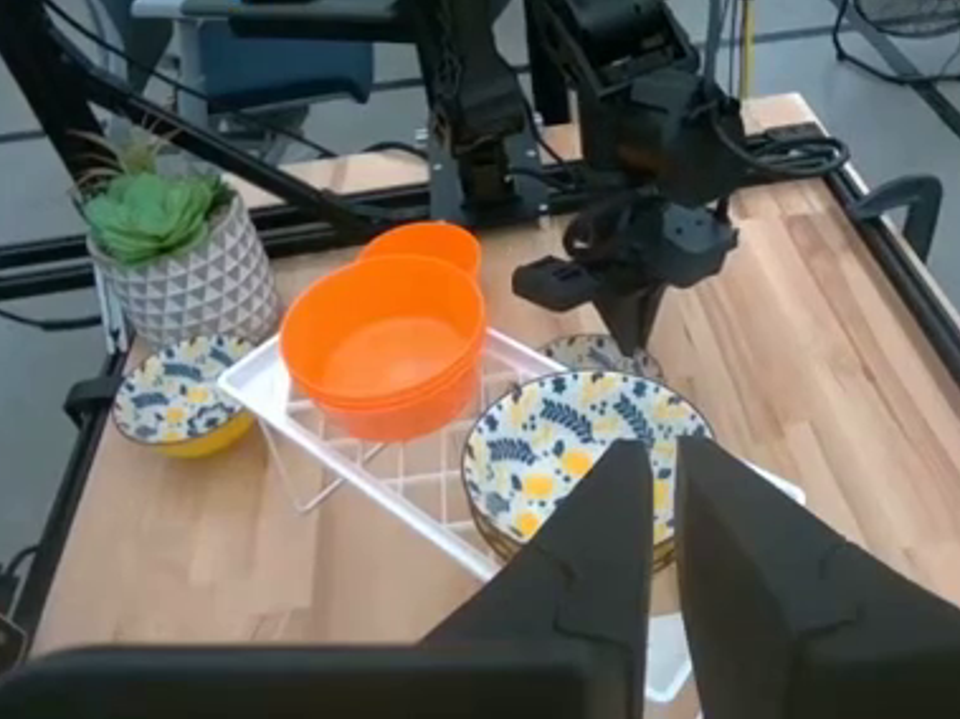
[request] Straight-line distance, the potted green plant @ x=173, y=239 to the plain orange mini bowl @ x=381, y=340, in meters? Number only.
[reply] 0.269
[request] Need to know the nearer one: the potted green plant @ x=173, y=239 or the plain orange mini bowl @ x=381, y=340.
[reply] plain orange mini bowl
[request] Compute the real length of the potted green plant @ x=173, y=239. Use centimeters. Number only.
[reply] 18.1
